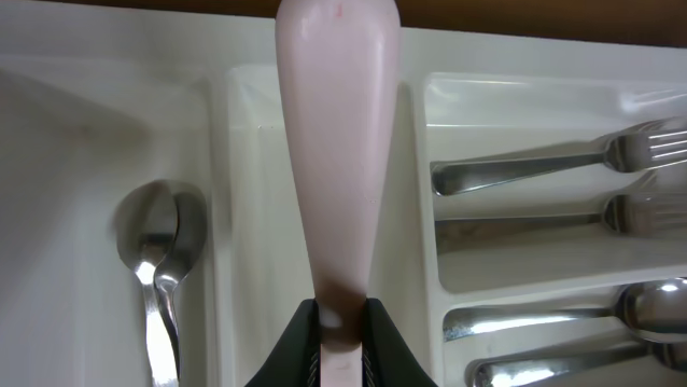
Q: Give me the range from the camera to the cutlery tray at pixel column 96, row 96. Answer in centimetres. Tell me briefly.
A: It's roughly 14.3 centimetres from the lens.
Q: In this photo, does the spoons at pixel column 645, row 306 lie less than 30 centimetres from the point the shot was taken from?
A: yes
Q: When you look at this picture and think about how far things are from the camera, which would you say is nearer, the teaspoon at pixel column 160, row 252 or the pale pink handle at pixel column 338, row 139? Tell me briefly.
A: The pale pink handle is closer to the camera.
